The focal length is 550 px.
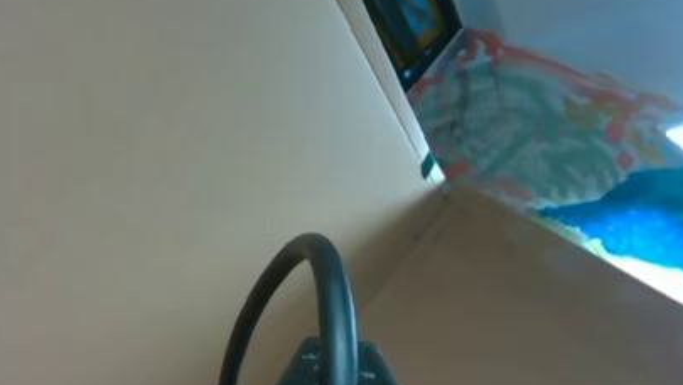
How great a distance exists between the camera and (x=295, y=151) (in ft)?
2.45

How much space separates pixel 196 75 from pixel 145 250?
221 millimetres

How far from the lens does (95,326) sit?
655mm

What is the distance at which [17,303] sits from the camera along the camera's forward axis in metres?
0.56

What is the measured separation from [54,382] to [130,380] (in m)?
0.11

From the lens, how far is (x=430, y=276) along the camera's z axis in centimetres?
107.1

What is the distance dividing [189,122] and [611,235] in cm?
216.1

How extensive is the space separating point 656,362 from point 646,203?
163.8cm

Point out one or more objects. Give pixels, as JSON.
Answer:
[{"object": "cable", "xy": [333, 309]}]

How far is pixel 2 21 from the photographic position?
0.43 m

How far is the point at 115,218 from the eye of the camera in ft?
1.96

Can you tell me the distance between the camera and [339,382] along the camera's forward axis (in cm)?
7.8

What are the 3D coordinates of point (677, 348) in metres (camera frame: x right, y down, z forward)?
(0.524, 0.244, 0.855)

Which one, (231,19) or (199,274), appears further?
(199,274)

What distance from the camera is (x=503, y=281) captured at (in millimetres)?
1008

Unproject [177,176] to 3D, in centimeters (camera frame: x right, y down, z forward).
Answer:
(-18.9, -1.9, 63.0)

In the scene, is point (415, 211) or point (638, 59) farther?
point (638, 59)

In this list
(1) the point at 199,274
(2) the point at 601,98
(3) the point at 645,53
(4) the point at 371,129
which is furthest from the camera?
(2) the point at 601,98
